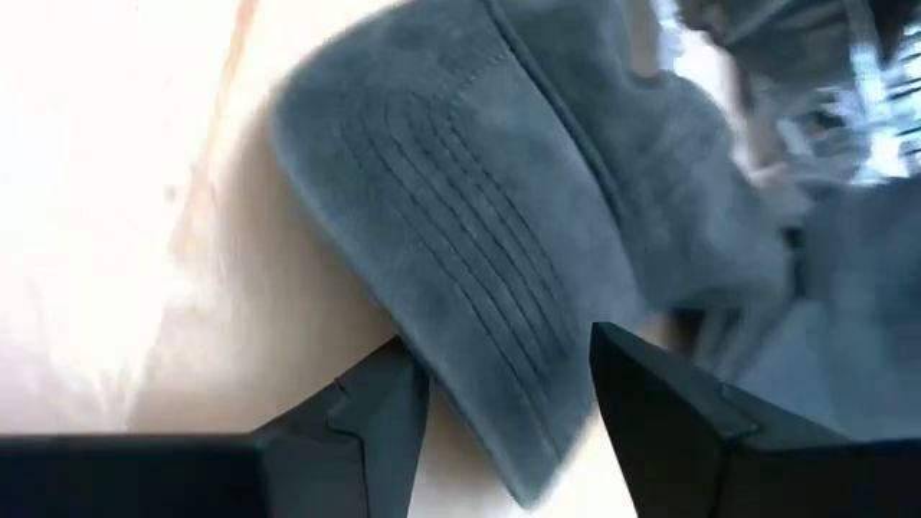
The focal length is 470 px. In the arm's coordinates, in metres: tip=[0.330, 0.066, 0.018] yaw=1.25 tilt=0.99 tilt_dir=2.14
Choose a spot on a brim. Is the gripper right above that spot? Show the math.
Brim: at (475, 229)
Where the gripper would land: (507, 339)
Gap right in the image ~ -0.015 m
Gap up in the image ~ 0.022 m
Image right, in the arm's axes = (cos(yaw), sin(yaw)) = (cos(1.25), sin(1.25)) = (0.315, 0.949)
Image up, in the arm's axes = (-sin(yaw), cos(yaw)) = (-0.949, 0.315)
Move = gap right * image right + gap up * image up = -0.015 * (0.315, 0.949) + 0.022 * (-0.949, 0.315) = (-0.026, -0.007) m
Goal = tip + move = (0.330, 0.066) + (-0.026, -0.007) = (0.304, 0.059) m
Length of the move = sqrt((-0.026)**2 + (-0.007)**2) = 0.027 m
Lined up (within 0.02 m)? 0.027 >= 0.02, so no
